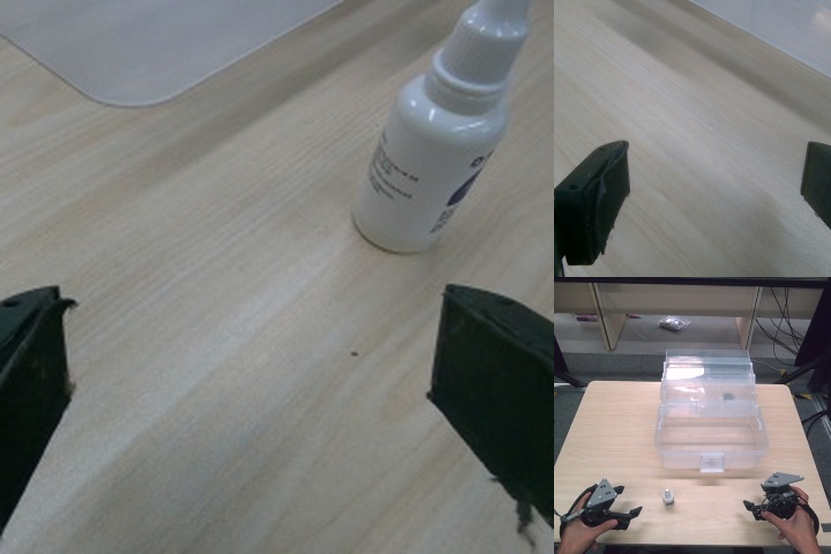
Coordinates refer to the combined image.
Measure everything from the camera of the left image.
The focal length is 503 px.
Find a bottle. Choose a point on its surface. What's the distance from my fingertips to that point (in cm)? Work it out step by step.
Where the fingertips would meet: pixel (255, 310), depth ≈ 11.4 cm
Bottle: pixel (430, 149), depth ≈ 14.2 cm
Forward = object depth − fingertip depth = 14.2 − 11.4 = 2.8 cm
Right of the fingertips ≈ 5.2 cm
Down from the fingertips ≈ -4.4 cm
Total distance = √(forward² + right² + down²) = √(2.8² + 5.2² + (-4.4)²) = 7.4 cm
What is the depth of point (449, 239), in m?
0.182
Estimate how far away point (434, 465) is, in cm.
13.4
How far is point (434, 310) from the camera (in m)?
0.163
